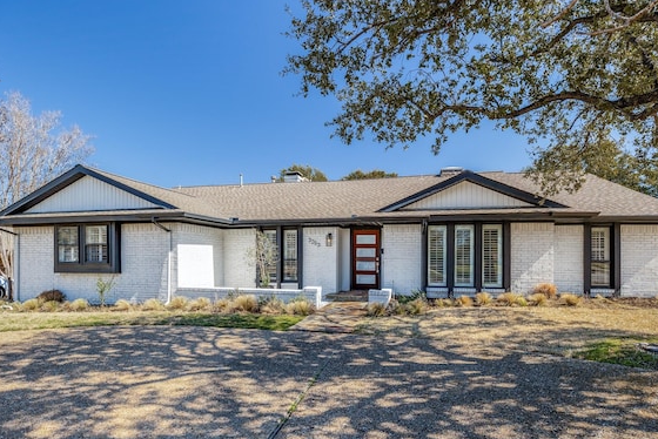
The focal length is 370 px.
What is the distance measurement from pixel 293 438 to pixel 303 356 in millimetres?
2850

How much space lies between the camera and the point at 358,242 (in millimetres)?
14352

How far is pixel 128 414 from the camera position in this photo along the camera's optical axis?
14.0 feet

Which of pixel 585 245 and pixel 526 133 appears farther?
pixel 585 245

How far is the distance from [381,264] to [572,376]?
329 inches

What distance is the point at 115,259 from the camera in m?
12.6

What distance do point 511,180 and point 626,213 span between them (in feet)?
14.0

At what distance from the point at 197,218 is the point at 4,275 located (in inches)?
558

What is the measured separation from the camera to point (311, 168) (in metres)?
43.5

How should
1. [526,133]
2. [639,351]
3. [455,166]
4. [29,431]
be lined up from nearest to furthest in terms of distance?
[29,431] → [639,351] → [526,133] → [455,166]

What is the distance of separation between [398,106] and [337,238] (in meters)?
6.77

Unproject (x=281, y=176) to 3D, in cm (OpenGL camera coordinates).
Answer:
(-536, 482, -4192)

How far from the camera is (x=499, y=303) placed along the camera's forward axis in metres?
11.1

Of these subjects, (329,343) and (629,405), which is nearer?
(629,405)

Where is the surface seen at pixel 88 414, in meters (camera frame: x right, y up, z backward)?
(-2.81, -2.29, -4.28)

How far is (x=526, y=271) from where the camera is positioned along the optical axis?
40.3ft

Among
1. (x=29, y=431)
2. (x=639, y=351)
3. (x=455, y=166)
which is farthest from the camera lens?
(x=455, y=166)

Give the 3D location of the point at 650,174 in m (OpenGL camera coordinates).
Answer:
(8.98, 1.26, -10.26)

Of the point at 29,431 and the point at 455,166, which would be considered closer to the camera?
the point at 29,431

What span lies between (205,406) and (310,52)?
6.40 metres

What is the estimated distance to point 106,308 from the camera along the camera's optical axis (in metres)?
12.0

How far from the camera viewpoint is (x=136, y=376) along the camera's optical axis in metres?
5.58

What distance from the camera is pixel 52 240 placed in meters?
13.5
